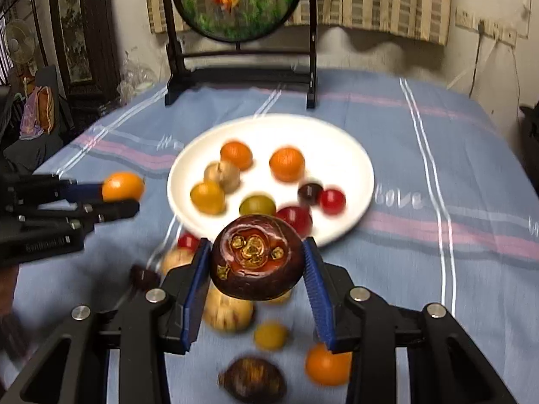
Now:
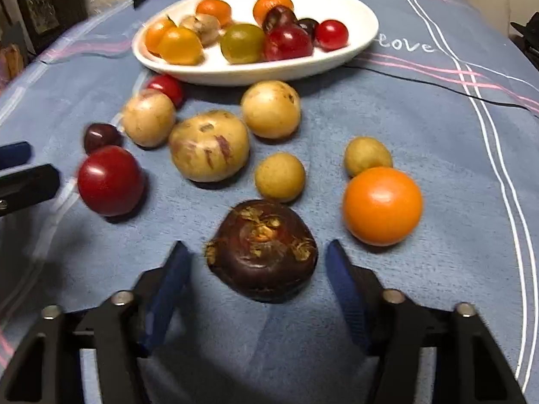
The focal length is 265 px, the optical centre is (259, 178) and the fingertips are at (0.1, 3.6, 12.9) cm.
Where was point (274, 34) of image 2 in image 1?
[281, 211]
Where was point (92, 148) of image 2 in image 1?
[137, 286]
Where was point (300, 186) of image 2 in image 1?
[283, 343]
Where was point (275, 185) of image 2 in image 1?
[266, 344]
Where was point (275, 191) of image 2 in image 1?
[265, 347]
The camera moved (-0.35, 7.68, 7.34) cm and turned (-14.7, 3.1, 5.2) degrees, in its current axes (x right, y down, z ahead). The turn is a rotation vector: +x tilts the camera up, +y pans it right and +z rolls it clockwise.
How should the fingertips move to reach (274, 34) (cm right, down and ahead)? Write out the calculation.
In image 1: (281, 211)
Lens distortion: too large to triangulate
Estimated depth ~ 18.4 cm
Right of the camera ~ 1.2 cm
Down from the camera ~ -11.2 cm
Offset = (right, down, depth) - fingertips = (1.2, -11.2, 18.4) - (0.1, 3.6, 12.9) = (1.1, -14.8, 5.5) cm
Between the fingers? no
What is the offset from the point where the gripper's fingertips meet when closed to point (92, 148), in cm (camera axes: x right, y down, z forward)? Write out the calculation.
In image 1: (137, 286)
Lens distortion: too large to triangulate
Estimated depth ~ 16.2 cm
Right of the camera ~ -12.0 cm
Down from the camera ~ -2.1 cm
Offset = (right, down, depth) - fingertips = (-12.0, -2.1, 16.2) - (0.1, 3.6, 12.9) = (-12.1, -5.7, 3.3) cm
Between the fingers? no
